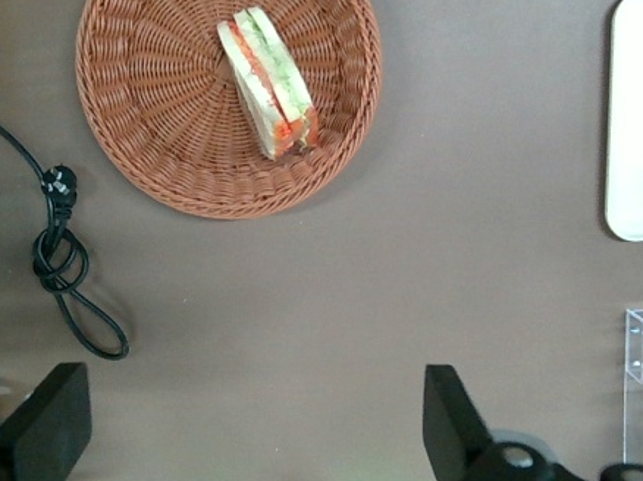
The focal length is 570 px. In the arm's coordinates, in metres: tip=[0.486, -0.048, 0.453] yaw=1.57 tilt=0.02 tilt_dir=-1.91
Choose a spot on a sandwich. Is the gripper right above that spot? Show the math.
Sandwich: at (272, 87)
Going straight down, the gripper lands at: (297, 177)
Error right in the picture ≈ -0.019 m
Error up in the picture ≈ 0.089 m
Picture right, in the arm's axes = (cos(yaw), sin(yaw)) = (cos(1.57), sin(1.57)) = (0.001, 1.000)
Picture up, in the arm's axes = (-sin(yaw), cos(yaw)) = (-1.000, 0.001)
Move = error right · picture right + error up · picture up = -0.019 · (0.001, 1.000) + 0.089 · (-1.000, 0.001) = (-0.089, -0.019) m
Target = tip + move = (0.486, -0.048) + (-0.089, -0.019) = (0.397, -0.067) m
Length of the move = √((-0.089)² + (-0.019)²) = 0.091 m
Lined up (within 0.02 m)? 0.091 ≥ 0.02, so no
